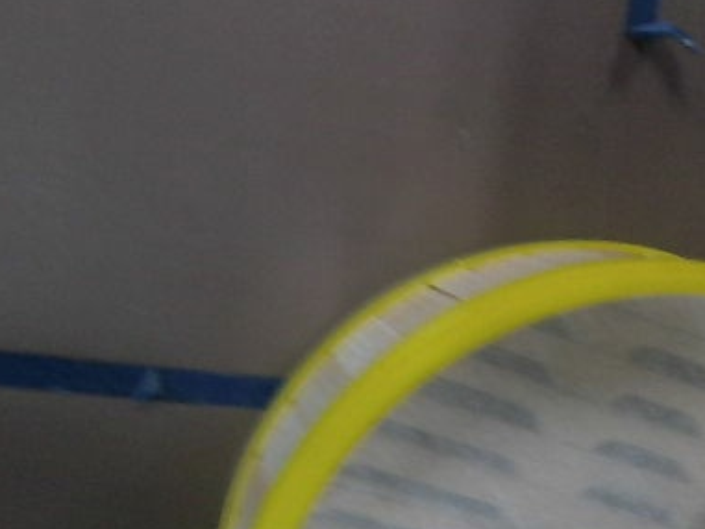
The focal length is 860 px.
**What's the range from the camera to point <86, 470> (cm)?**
24.2 centimetres

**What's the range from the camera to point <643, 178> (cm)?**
26.9 centimetres

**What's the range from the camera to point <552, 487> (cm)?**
23.6 centimetres

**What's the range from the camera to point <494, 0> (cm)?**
25.3 centimetres

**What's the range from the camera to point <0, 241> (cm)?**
23.4 centimetres

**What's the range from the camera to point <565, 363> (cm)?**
23.5 centimetres

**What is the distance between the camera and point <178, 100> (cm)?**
23.9 centimetres

